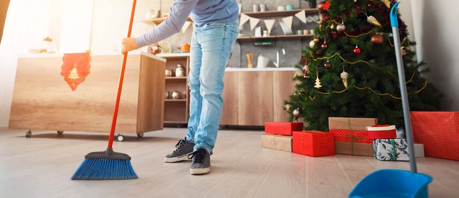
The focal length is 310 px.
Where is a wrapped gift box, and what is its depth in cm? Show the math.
Pixel: (351, 123)
Edge pixels: (328, 123), (377, 122)
Size in the image = √((377 - 328)² + (123 - 122)²) = 49 px
True size ≈ 37.9 cm
Distance from the camera = focal length × true size / size in the image = 310 × 37.9 / 49 = 239.8 cm
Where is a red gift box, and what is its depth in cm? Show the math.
Pixel: (437, 133)
Edge pixels: (416, 111), (458, 160)
Size in the image = √((458 - 416)² + (160 - 111)²) = 65 px
True size ≈ 46.0 cm
Distance from the camera = focal length × true size / size in the image = 310 × 46.0 / 65 = 219.4 cm
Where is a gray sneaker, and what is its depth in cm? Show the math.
Pixel: (180, 151)
Edge pixels: (164, 161), (192, 142)
Size in the image = √((192 - 164)² + (161 - 142)²) = 34 px
True size ≈ 22.8 cm
Distance from the camera = focal length × true size / size in the image = 310 × 22.8 / 34 = 207.9 cm
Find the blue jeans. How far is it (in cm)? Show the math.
Pixel: (208, 80)
Edge pixels: (197, 149), (215, 23)
Size in the image = √((215 - 197)² + (149 - 23)²) = 127 px
True size ≈ 80.1 cm
Distance from the camera = focal length × true size / size in the image = 310 × 80.1 / 127 = 195.5 cm
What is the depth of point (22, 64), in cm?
344.1
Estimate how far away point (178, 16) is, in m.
1.76
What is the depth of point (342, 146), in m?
2.39
